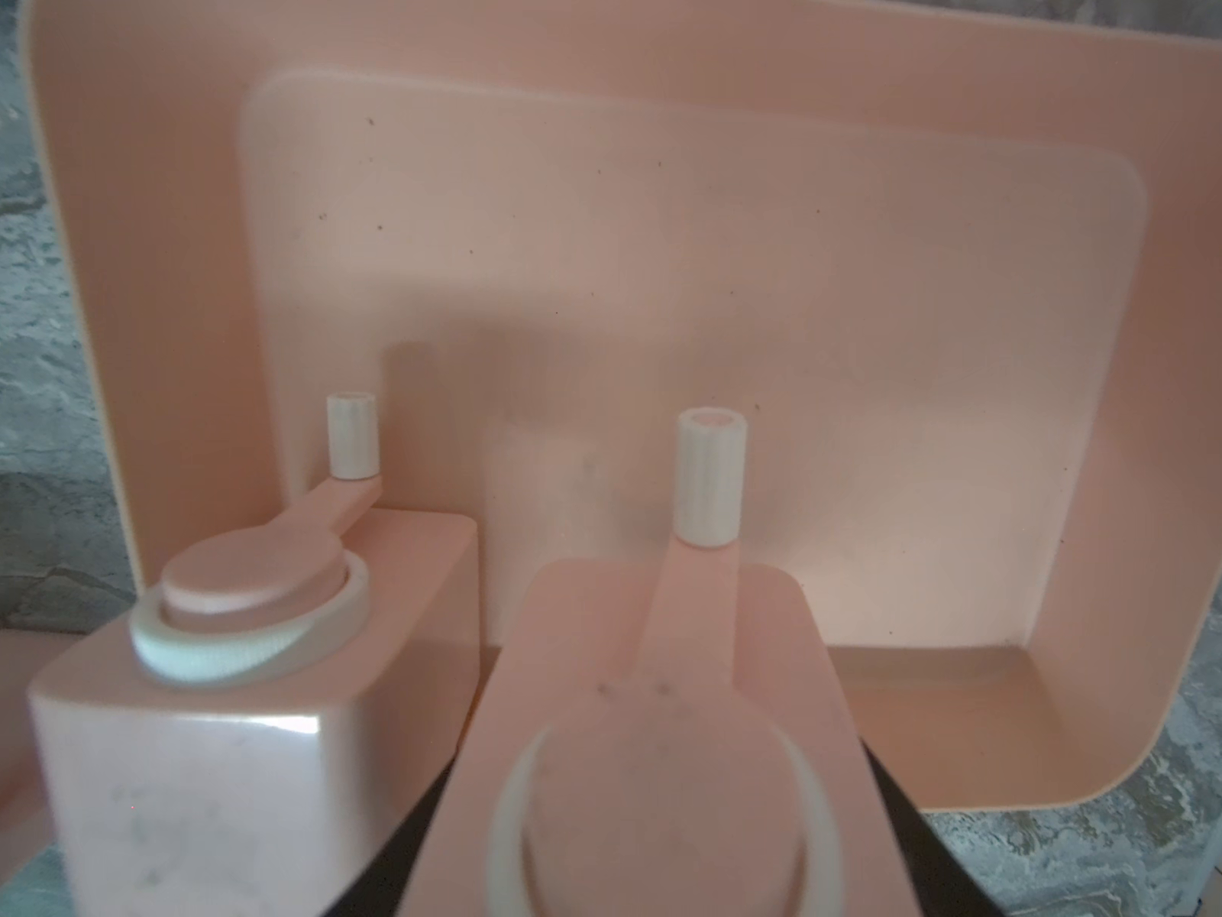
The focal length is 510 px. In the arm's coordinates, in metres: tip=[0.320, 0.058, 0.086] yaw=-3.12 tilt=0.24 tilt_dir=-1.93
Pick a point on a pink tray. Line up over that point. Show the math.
Pink tray: pixel (976, 243)
Spot straight below the gripper: (646, 561)
Error right in the picture ≈ 0.098 m
Error up in the picture ≈ 0.093 m
Picture right, in the arm's axes = (cos(yaw), sin(yaw)) = (cos(-3.12), sin(-3.12)) = (-1.000, -0.022)
Picture up, in the arm's axes = (-sin(yaw), cos(yaw)) = (0.022, -1.000)
Move = error right · picture right + error up · picture up = 0.098 · (-1.000, -0.022) + 0.093 · (0.022, -1.000) = (-0.096, -0.095) m
Target = tip + move = (0.320, 0.058) + (-0.096, -0.095) = (0.224, -0.037) m
Distance to move = √((-0.096)² + (-0.095)²) = 0.135 m
Already lined up (within 0.02 m)? 0.135 ≥ 0.02, so no
